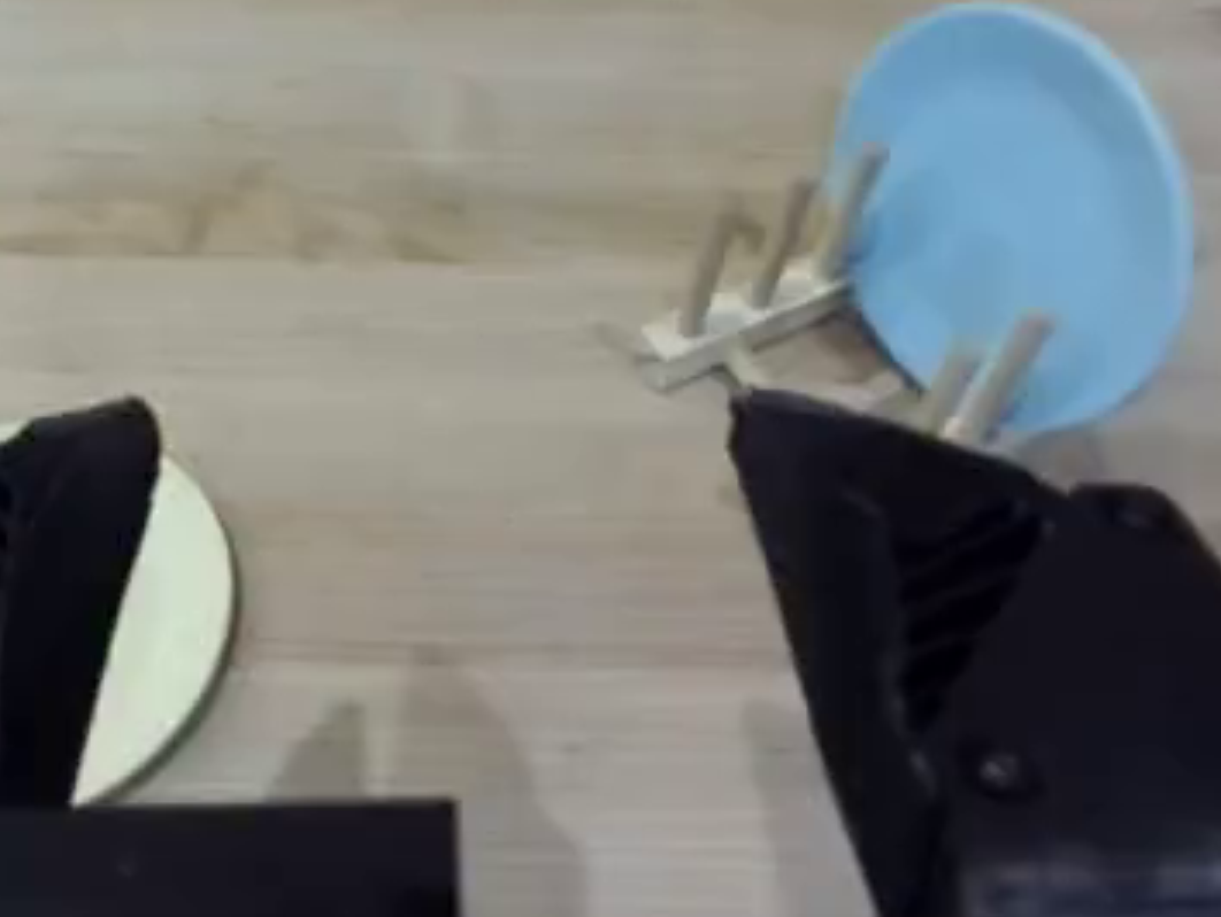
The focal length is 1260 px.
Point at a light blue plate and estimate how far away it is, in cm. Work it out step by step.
Position in the image: (1029, 212)
Edge pixels: (981, 5), (1052, 430)
Apparent span = √((1052 − 981)² + (430 − 5)²) = 431 px
Real span ≈ 10.8 cm
Depth = focal length × real span ÷ apparent span = 1260 × 10.8 ÷ 431 = 31.6 cm
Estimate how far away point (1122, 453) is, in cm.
36.9
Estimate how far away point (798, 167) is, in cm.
43.8
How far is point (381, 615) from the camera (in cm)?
33.9
